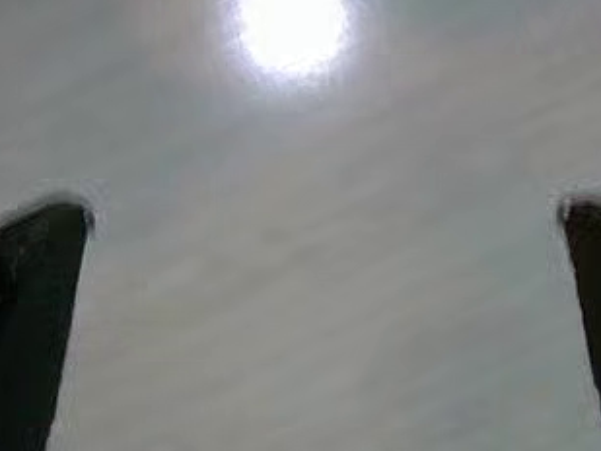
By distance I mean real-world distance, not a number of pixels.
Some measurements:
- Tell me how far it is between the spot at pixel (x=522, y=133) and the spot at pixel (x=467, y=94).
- Approximately 6.2 centimeters.
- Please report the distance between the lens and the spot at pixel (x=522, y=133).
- Approximately 66.2 centimeters.
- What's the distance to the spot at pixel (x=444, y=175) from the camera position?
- Approximately 67.4 centimeters.
